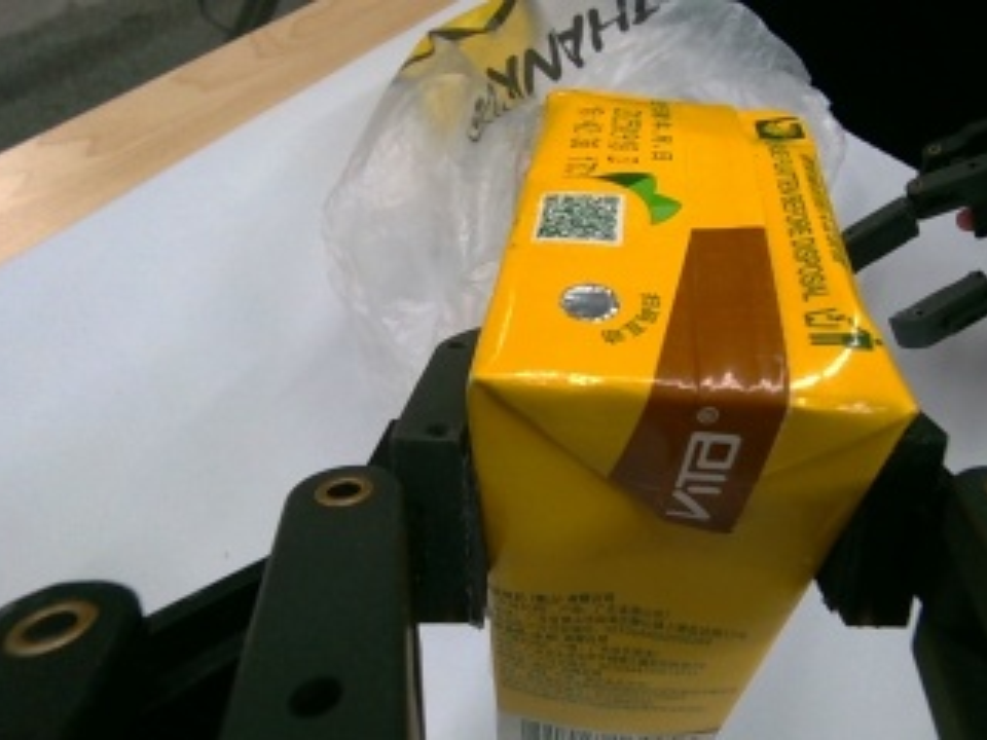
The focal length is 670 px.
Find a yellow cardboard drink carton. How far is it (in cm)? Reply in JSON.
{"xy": [692, 408], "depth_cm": 6.7}
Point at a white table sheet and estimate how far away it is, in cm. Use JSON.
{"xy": [137, 393], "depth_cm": 26.1}
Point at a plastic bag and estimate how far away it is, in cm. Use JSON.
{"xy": [424, 195], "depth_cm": 24.2}
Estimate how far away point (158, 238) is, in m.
0.299
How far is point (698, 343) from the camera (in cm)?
7.1
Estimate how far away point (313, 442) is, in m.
0.268
